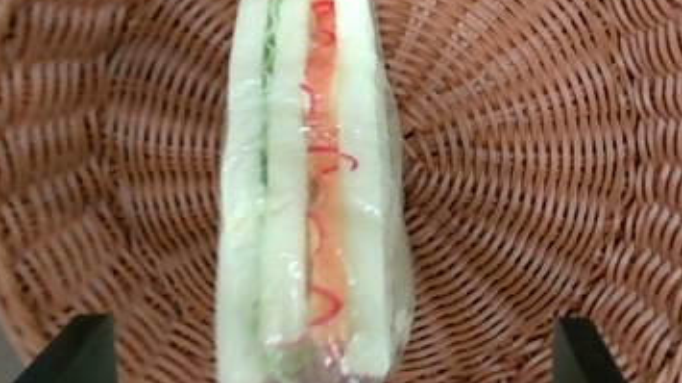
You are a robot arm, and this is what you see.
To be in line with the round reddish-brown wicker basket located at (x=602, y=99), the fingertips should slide 3.7 inches to the right.
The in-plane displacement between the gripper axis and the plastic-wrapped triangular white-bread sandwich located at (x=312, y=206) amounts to 0.5 inches to the left and 0.4 inches up.
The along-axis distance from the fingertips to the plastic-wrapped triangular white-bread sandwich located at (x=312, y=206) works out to 2.2 inches.
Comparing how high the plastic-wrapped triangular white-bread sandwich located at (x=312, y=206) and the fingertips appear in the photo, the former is higher.
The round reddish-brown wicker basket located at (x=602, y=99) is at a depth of 11.7 inches.
